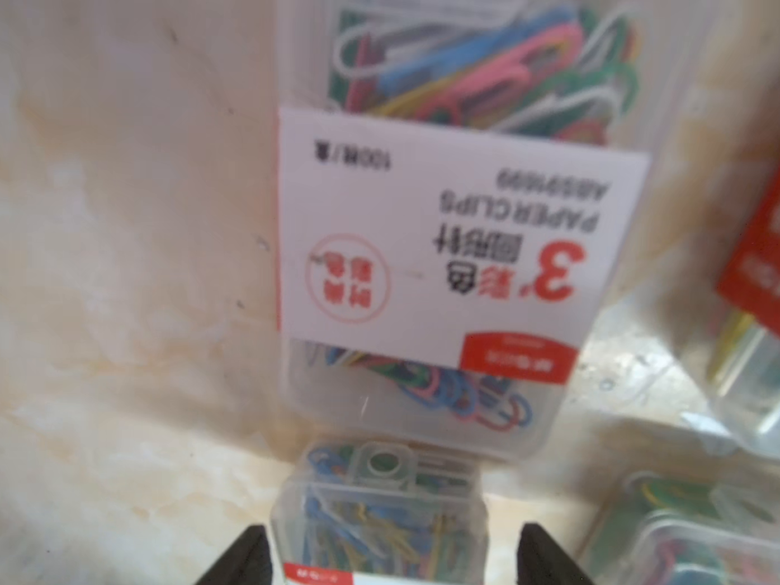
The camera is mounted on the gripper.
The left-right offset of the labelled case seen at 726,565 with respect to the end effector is seven centimetres to the right.
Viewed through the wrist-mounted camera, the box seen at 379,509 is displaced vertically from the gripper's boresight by one centimetre up.
